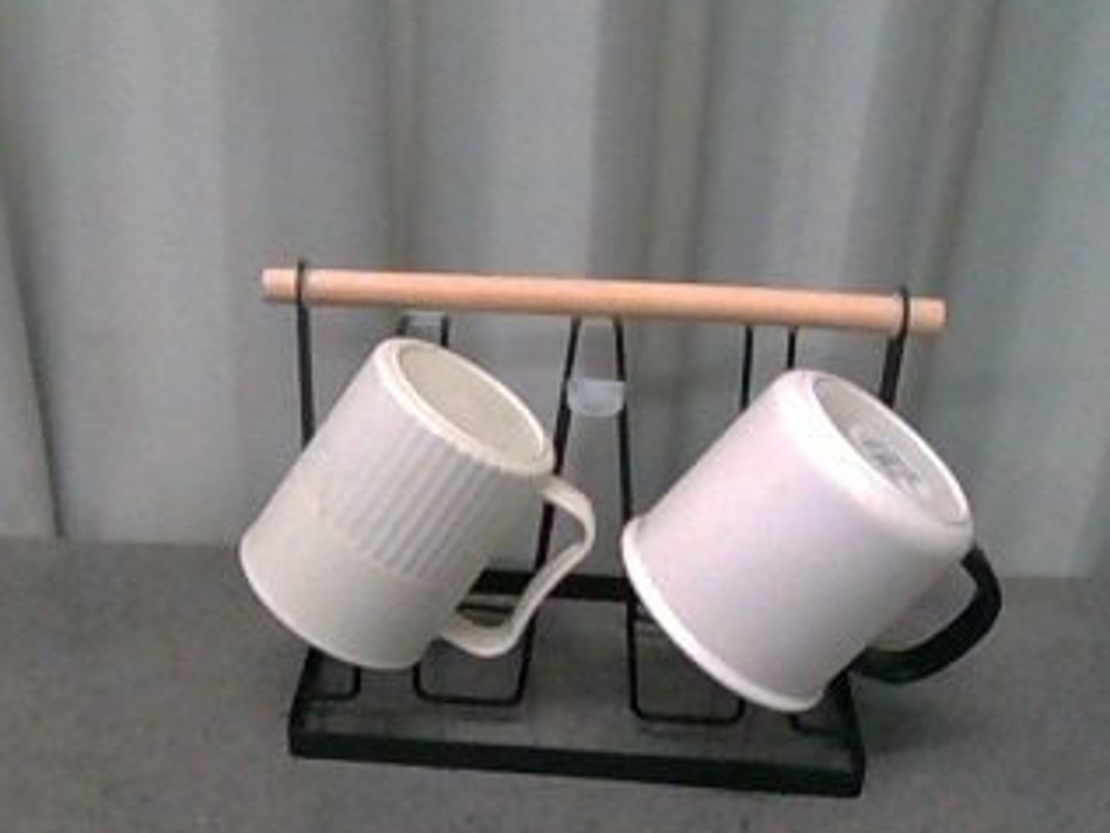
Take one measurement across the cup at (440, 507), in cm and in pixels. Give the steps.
Physical span ≈ 11.4 cm
Opposite edges: (335, 657), (517, 400)
Apparent span = √((517 − 335)² + (657 − 400)²) = 315 px
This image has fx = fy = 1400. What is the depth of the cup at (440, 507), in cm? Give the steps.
Distance from the camera = focal length × physical span ÷ apparent span = 1400 × 11.4 ÷ 315 = 50.7 cm
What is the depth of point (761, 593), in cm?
46.7
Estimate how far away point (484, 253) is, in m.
0.634
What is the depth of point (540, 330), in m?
0.549
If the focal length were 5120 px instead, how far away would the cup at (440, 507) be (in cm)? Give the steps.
Distance from the camera = focal length × physical span ÷ apparent span = 5120 × 11.4 ÷ 315 = 185.3 cm
